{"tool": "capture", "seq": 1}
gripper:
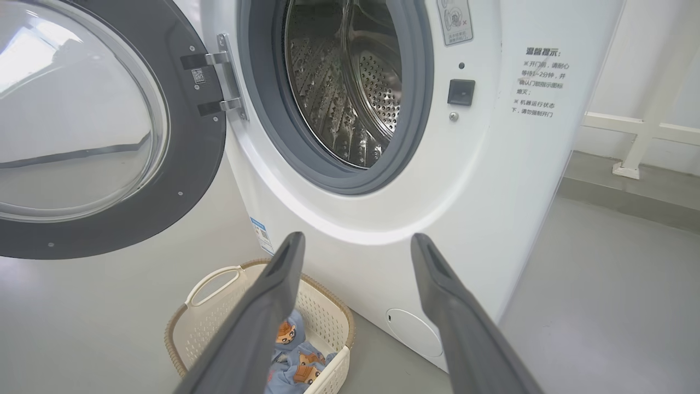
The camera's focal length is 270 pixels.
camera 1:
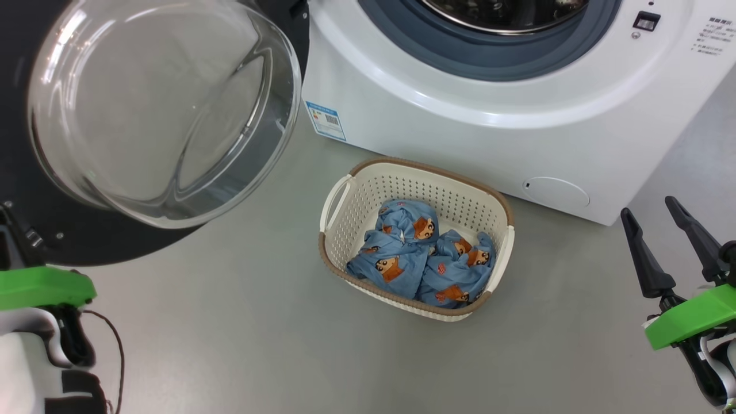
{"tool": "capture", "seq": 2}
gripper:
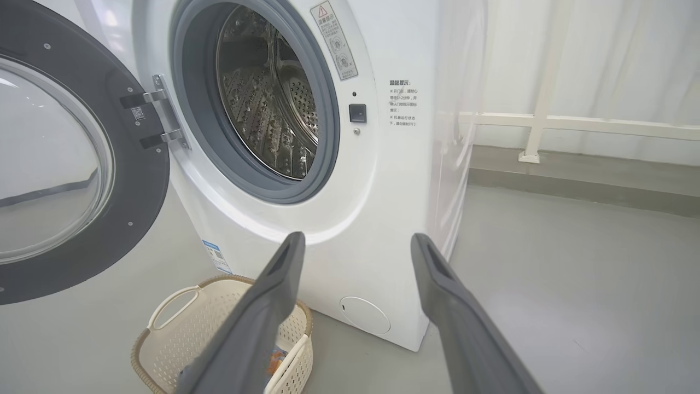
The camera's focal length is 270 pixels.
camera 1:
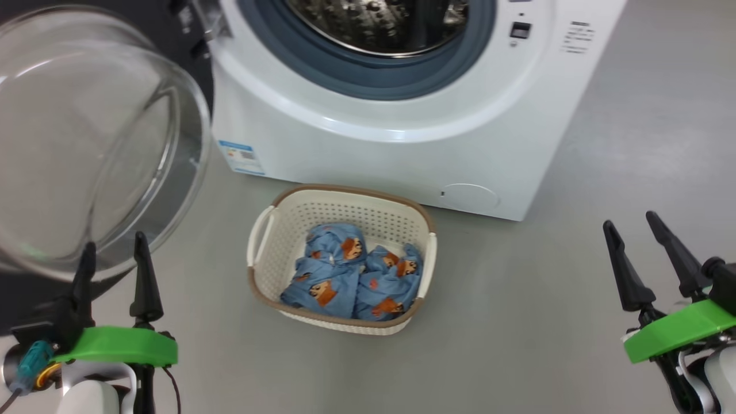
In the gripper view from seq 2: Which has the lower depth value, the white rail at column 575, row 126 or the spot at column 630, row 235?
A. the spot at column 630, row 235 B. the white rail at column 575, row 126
A
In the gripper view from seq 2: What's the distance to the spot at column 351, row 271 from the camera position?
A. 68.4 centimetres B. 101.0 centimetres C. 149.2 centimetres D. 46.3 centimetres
D
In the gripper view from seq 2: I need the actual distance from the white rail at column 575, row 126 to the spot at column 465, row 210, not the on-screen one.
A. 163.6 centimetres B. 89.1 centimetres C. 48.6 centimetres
C
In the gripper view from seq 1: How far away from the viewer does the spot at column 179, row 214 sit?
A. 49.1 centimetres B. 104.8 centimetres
A
